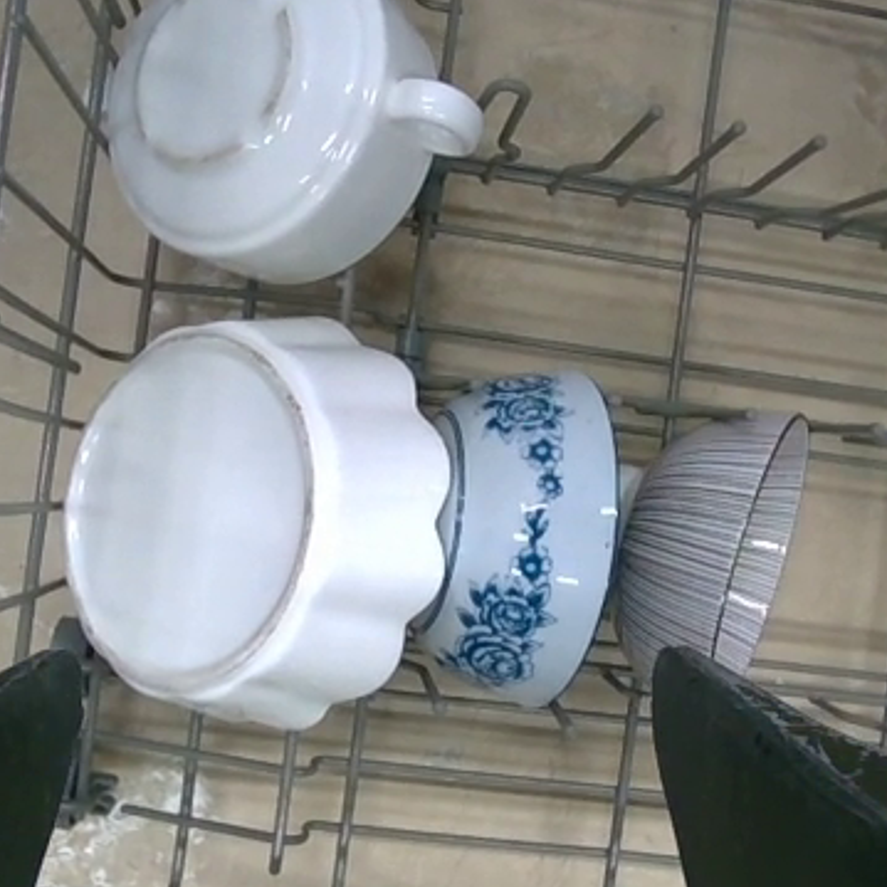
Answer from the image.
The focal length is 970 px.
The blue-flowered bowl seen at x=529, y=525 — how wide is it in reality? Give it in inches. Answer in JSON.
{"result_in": 2.0}
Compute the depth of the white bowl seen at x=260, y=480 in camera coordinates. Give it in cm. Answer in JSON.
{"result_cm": 28.1}
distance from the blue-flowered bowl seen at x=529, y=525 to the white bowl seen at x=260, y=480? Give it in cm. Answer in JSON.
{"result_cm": 7.9}
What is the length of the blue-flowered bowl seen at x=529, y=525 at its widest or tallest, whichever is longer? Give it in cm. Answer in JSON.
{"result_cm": 10.2}
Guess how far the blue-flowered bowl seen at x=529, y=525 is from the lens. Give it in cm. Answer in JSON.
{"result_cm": 28.1}
